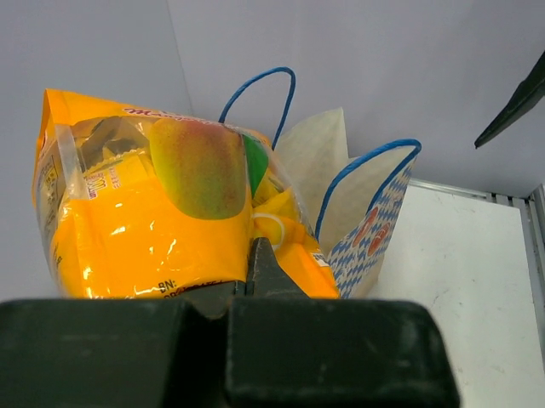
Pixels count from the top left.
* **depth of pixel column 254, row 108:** 72.2 centimetres
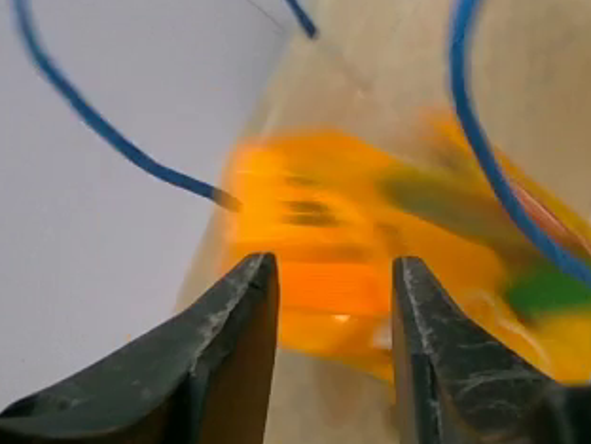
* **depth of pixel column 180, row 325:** 10.7 centimetres
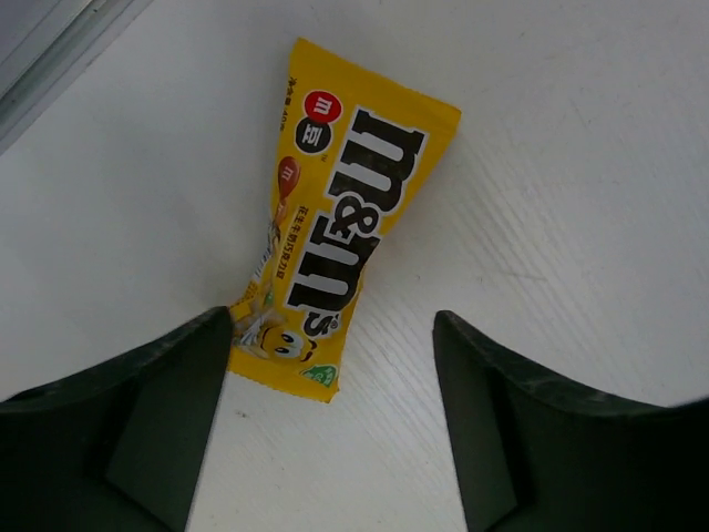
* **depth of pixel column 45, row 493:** 6.4 centimetres
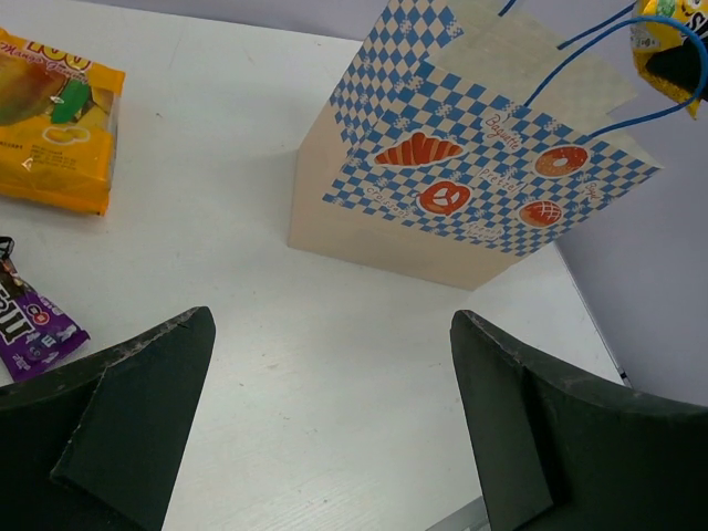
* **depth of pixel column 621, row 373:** 71.8 centimetres
